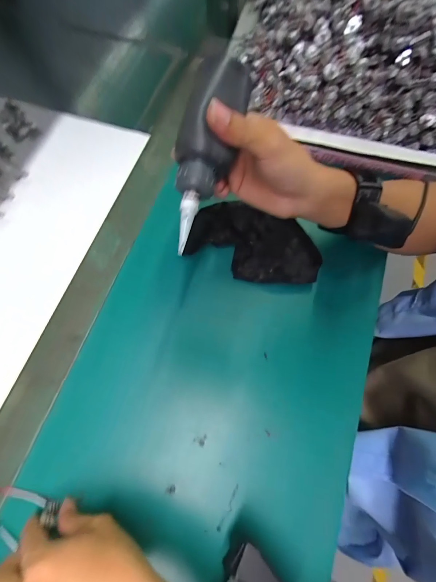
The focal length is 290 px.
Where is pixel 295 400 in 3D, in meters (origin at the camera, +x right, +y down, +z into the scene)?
(0.095, 0.133, 0.349)

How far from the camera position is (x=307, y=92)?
36.1 centimetres

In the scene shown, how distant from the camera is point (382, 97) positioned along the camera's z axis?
36.5cm

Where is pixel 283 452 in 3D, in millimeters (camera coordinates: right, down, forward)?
(74, 182, 324)

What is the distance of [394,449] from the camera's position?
0.298 meters

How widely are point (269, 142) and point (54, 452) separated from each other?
35.5cm

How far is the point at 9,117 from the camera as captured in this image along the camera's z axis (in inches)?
16.30

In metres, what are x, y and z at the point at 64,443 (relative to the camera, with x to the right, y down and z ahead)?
(-0.161, 0.160, 0.302)

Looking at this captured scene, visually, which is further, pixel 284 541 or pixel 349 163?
pixel 349 163

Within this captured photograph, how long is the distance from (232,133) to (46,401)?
1.050 feet

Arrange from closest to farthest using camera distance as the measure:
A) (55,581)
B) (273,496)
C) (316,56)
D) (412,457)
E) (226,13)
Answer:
(55,581) < (412,457) < (273,496) < (316,56) < (226,13)

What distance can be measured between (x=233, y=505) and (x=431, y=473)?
177mm

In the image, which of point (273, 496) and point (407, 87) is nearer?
point (273, 496)

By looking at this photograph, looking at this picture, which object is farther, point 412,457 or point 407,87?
point 407,87

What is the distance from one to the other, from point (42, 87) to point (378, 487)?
3.049 feet

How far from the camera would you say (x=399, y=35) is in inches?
12.45

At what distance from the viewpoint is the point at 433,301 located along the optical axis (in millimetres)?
324

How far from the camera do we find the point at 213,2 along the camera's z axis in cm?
46.1

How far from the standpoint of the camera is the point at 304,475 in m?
0.308

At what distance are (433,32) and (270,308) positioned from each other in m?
0.356

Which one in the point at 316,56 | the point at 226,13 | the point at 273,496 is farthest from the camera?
the point at 226,13

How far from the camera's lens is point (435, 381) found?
0.901 feet

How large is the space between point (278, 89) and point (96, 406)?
1.520ft
